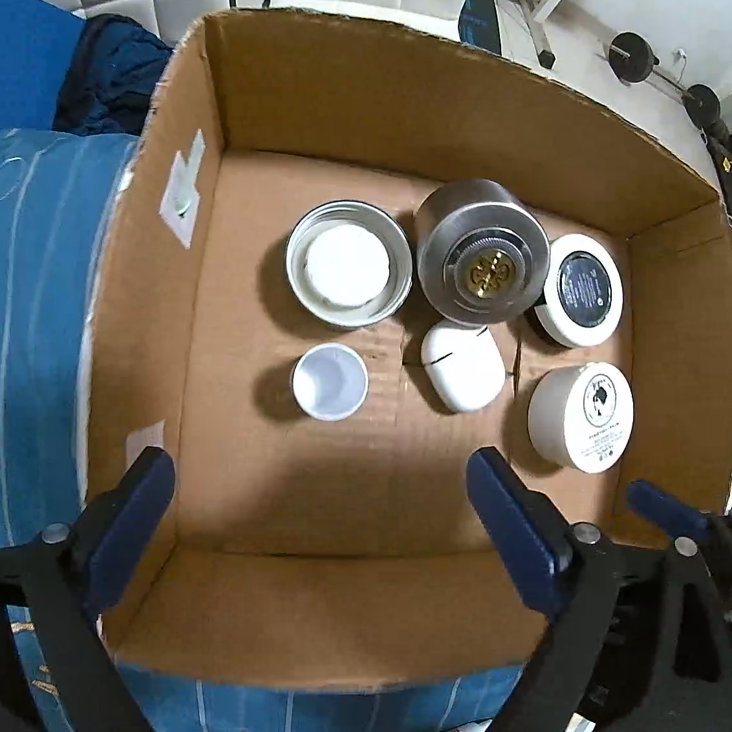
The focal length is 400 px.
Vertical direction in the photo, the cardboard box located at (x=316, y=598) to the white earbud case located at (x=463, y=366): up.
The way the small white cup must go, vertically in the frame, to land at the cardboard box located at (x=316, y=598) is down.
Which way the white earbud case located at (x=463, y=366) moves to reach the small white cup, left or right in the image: left.
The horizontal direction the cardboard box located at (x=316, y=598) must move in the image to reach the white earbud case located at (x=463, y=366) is right.
